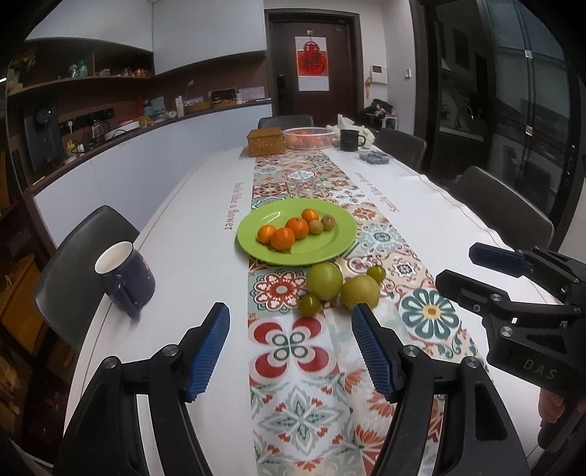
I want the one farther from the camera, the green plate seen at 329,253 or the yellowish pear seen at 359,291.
The green plate.
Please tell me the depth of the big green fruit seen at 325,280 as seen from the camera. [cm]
About 27.5 cm.
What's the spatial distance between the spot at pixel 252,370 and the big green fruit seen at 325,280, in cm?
About 13.9 cm.
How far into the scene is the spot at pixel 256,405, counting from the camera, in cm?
About 19.1 cm.
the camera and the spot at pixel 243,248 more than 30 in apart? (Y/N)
N.
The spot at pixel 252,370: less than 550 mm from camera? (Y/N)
Y.
